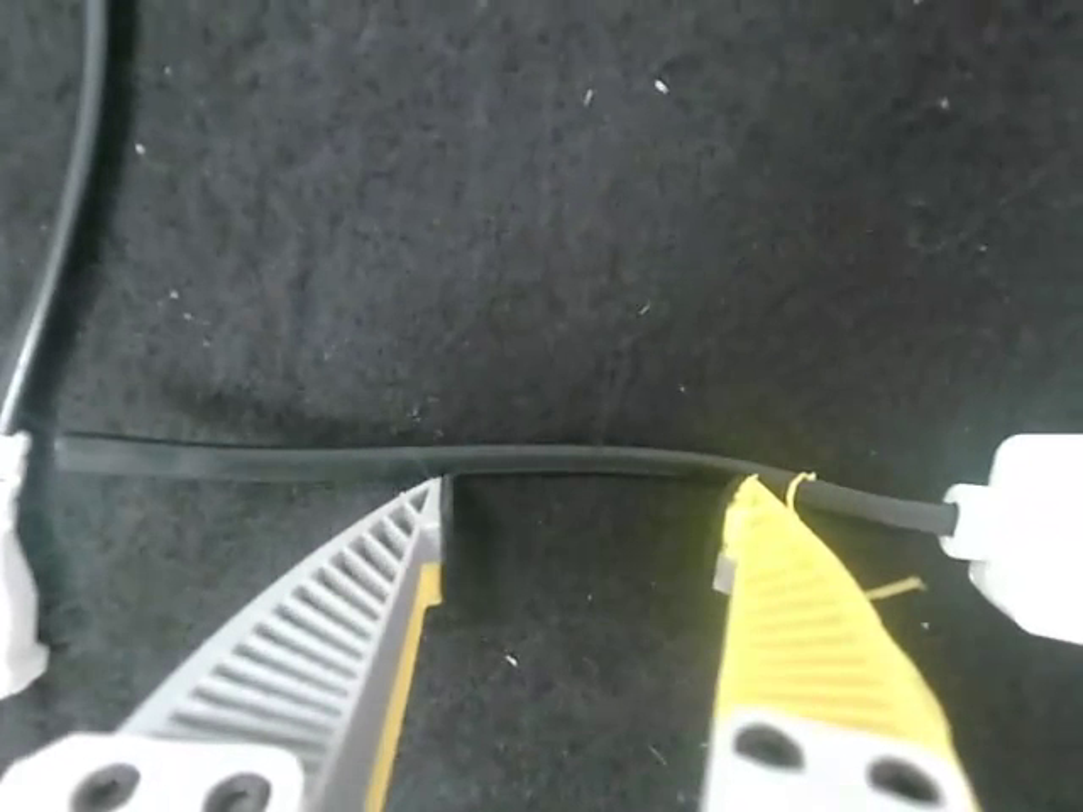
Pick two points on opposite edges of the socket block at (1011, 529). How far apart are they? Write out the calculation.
True size ≈ 2.7 cm
Opposite edges: (1011, 437), (1011, 618)
Apparent size = 618 − 437 = 181 px
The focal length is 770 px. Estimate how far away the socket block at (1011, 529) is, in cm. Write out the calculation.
Distance from the camera = focal length × true size / apparent size = 770 × 2.7 / 181 = 11.5 cm
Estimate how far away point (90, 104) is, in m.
0.10
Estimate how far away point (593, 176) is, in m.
0.11
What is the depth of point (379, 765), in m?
0.09
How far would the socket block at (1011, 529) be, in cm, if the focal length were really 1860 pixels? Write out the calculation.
Distance from the camera = focal length × true size / apparent size = 1860 × 2.7 / 181 = 27.7 cm
